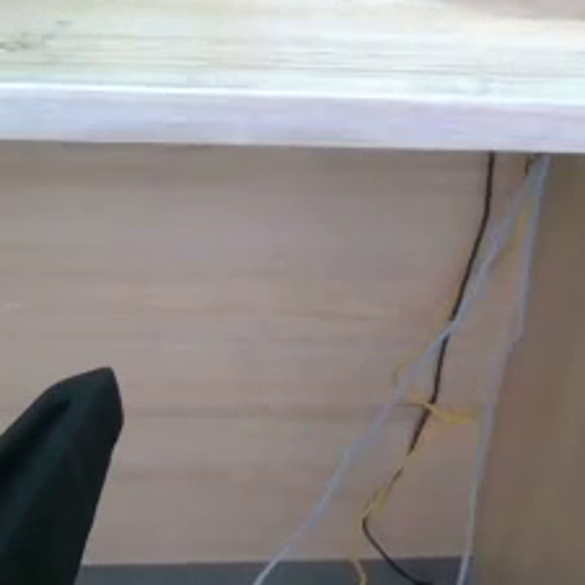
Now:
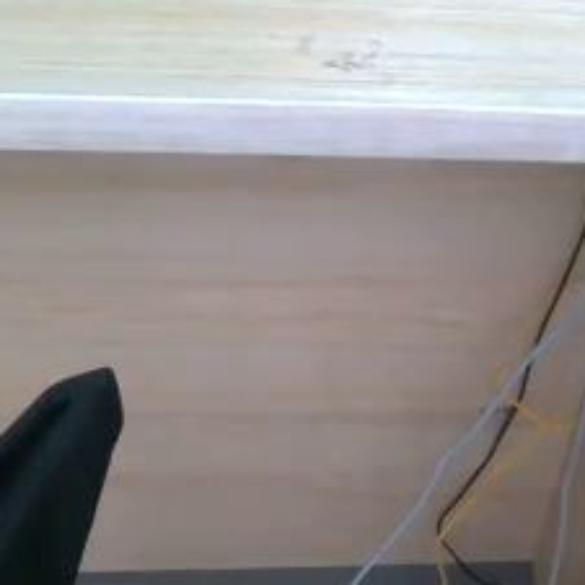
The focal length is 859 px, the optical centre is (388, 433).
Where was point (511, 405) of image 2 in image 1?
[418, 400]
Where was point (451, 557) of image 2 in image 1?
[377, 553]
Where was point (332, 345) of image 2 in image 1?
[238, 339]
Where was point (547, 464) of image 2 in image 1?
[468, 460]
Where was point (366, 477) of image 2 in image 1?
[286, 472]
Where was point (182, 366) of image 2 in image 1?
[88, 359]
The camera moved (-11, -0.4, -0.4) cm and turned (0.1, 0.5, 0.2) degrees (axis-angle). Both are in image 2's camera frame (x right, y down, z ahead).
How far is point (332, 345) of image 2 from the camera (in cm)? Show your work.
In image 1: (238, 339)
Lens distortion: small
With the camera's turn undone = (238, 339) rotated by (-0.1, -0.5, -0.2) degrees = (230, 341)
Shift in x = 230 - 332 = -102 px
Pixels from centre = 230 - 388 = -158 px
Depth = (focal length * move right - pixels from centre * move ahead) / shift = (859 * (-11) - (-158) * (-0.4)) / (-102) = (-9449 - 63.2) / (-102) = -9512.2 / (-102) = 93.3 cm
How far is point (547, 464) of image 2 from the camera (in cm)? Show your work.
In image 1: (468, 460)
Lens distortion: small
With the camera's turn undone = (468, 460) rotated by (-0.1, -0.5, -0.2) degrees = (461, 461)
Shift in x = 461 - 547 = -86 px
Pixels from centre = 461 - 388 = 73 px
Depth = (focal length * move right - pixels from centre * move ahead) / shift = (859 * (-11) - 73 * (-0.4)) / (-86) = (-9449 - (-29.2)) / (-86) = -9419.8 / (-86) = 109.5 cm
